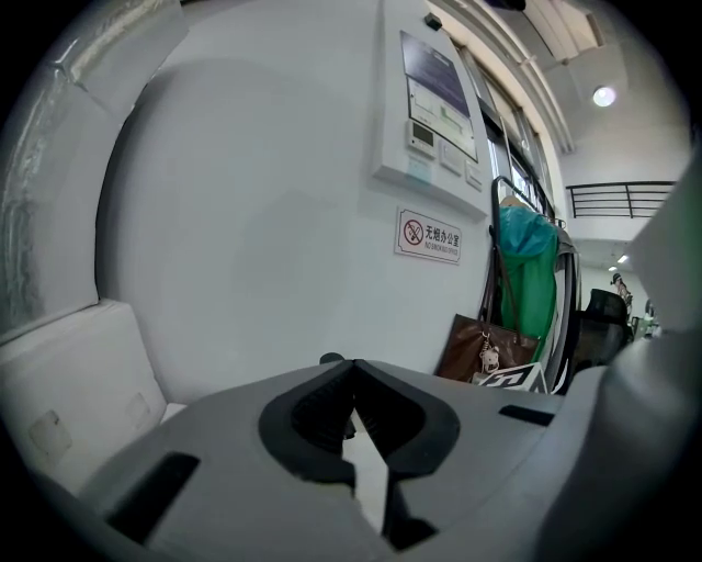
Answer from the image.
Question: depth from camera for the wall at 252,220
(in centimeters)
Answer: 26.9 cm

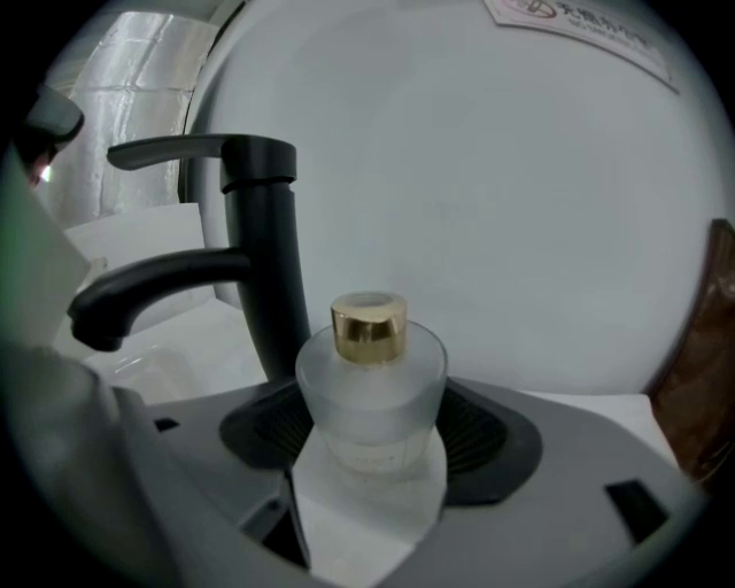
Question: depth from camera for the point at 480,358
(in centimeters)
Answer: 13.6 cm

